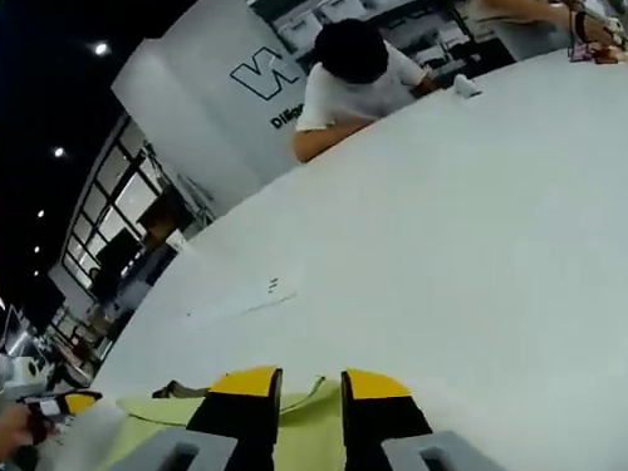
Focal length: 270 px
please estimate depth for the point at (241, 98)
about 2227 mm

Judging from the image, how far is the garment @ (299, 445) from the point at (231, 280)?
about 335 mm

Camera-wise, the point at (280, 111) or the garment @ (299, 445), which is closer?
the garment @ (299, 445)

